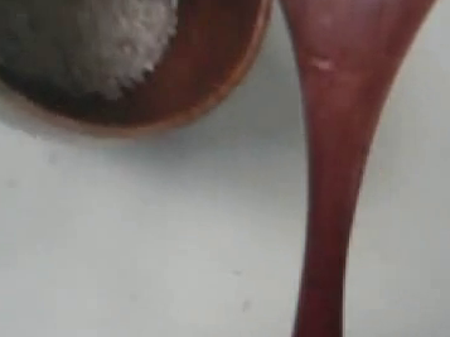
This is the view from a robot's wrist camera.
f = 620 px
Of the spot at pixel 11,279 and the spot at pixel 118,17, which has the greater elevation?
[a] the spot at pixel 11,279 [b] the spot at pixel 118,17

[b]

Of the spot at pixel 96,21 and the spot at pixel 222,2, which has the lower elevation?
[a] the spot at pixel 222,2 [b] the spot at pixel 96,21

[b]

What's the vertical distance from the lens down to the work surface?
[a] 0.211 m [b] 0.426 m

[a]

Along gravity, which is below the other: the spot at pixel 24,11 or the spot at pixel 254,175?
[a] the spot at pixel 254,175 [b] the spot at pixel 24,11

[a]

